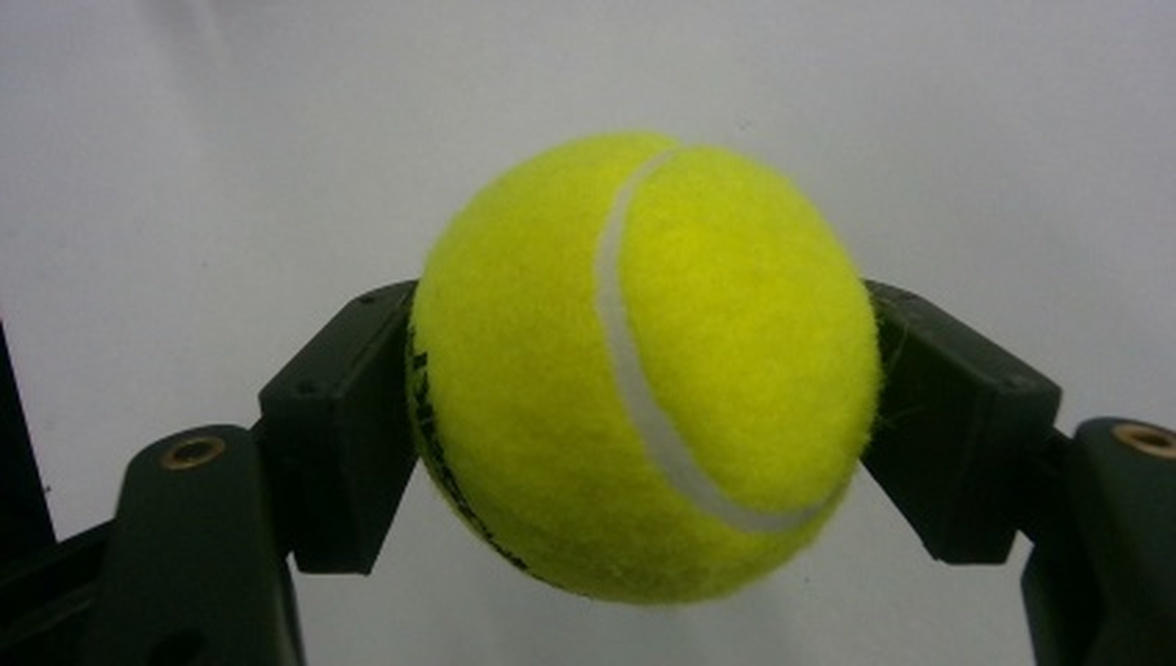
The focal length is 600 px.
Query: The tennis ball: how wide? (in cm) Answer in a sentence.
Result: It measures about 6.3 centimetres.
